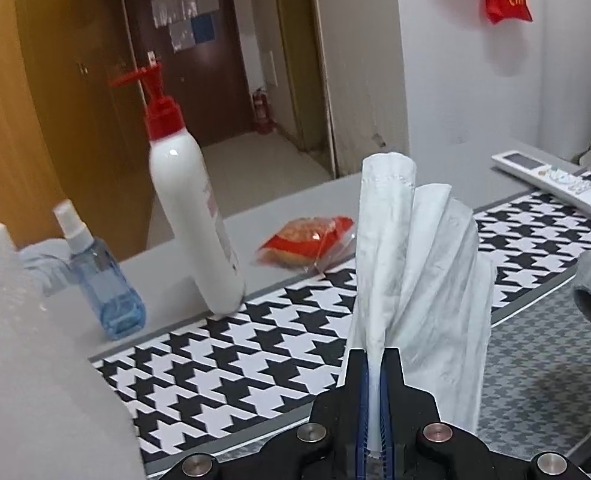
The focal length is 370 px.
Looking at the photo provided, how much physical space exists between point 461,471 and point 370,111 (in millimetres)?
1621

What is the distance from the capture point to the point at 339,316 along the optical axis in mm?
268

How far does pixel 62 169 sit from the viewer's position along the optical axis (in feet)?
3.756

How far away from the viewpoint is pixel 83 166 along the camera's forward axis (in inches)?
54.14

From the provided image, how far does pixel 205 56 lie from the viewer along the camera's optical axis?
3.229m

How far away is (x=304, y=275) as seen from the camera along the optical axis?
0.319 m

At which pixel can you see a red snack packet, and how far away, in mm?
[307,237], 326 mm

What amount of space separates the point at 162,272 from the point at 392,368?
1.072 feet

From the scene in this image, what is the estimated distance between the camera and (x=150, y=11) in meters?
2.842

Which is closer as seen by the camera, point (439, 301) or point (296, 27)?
point (439, 301)

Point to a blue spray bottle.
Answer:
(103, 279)

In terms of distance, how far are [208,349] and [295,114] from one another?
8.690 feet

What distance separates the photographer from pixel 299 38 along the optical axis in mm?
2371

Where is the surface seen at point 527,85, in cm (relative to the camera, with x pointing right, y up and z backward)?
(98.9, 72.0, -130.7)

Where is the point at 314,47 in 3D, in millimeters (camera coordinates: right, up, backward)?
(77, 1387, -2414)

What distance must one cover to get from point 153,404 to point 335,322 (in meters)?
0.150

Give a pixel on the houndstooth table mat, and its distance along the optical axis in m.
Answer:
(262, 357), 0.253 m

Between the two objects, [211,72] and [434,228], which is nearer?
[434,228]

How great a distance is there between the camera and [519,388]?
0.177 metres

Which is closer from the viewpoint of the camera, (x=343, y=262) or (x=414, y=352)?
(x=414, y=352)
